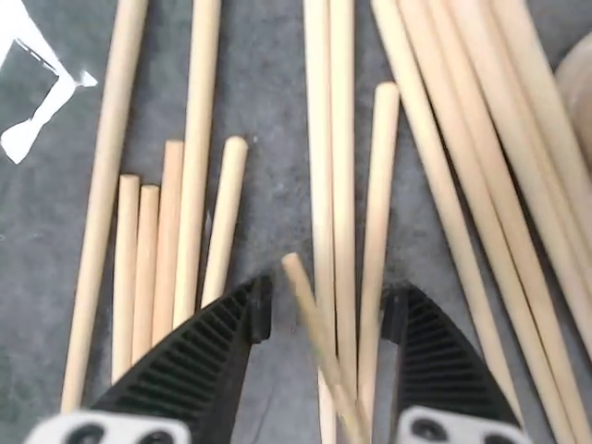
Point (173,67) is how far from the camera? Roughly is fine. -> Maybe 0.10m.
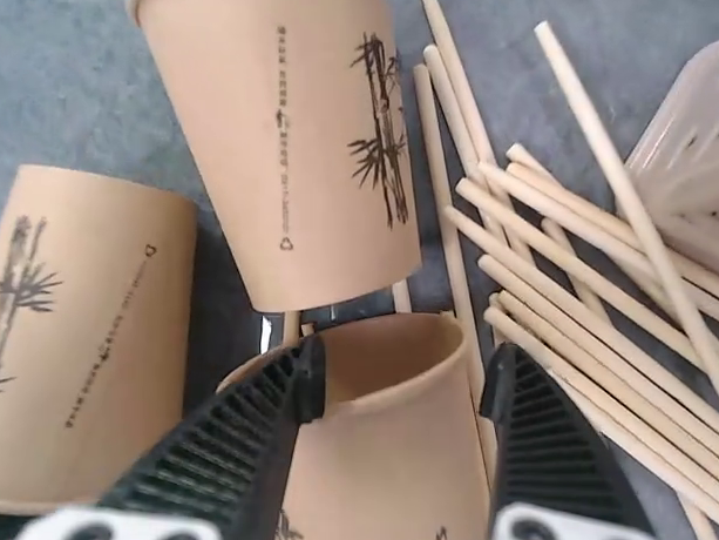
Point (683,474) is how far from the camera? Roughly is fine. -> Maybe 0.18m.
